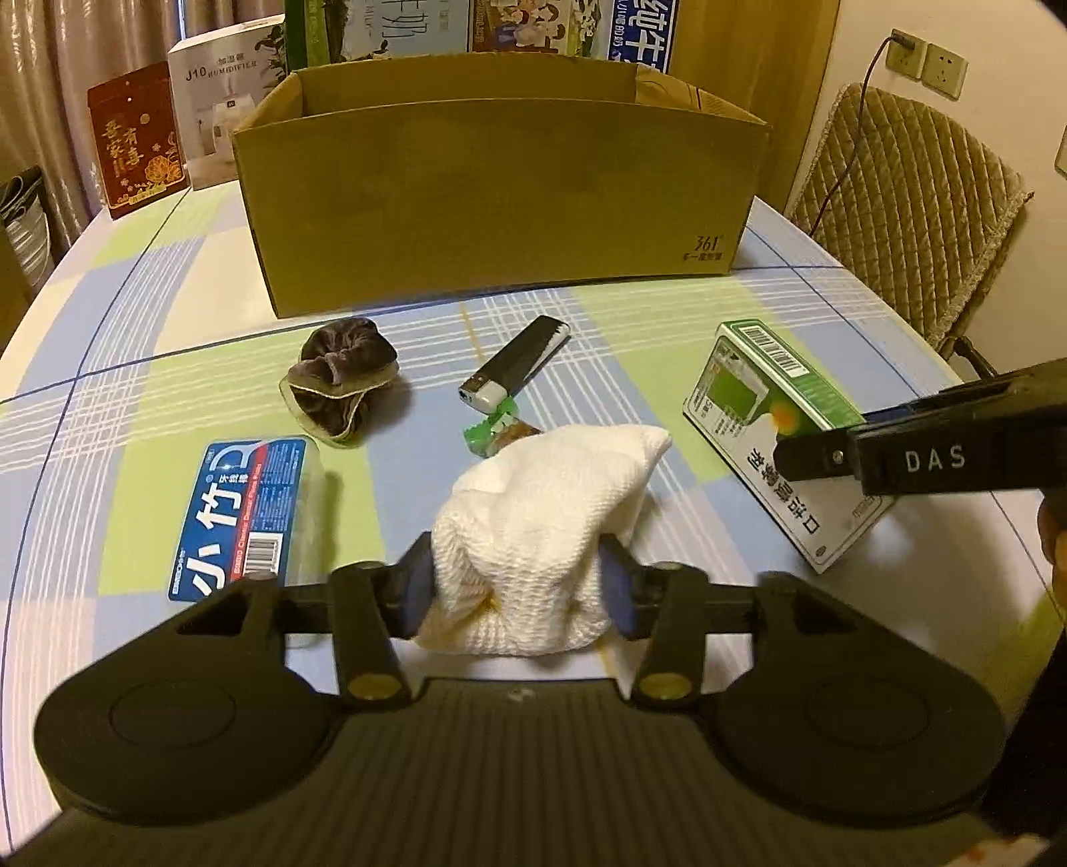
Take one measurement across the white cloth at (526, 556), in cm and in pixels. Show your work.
Physical size ≈ 7.8 cm
Edge pixels: (494, 655), (571, 424)
Apparent size = √((571 − 494)² + (655 − 424)²) = 243 px
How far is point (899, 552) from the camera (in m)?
0.200
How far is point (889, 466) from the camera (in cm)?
11.5
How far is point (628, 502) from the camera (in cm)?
14.9
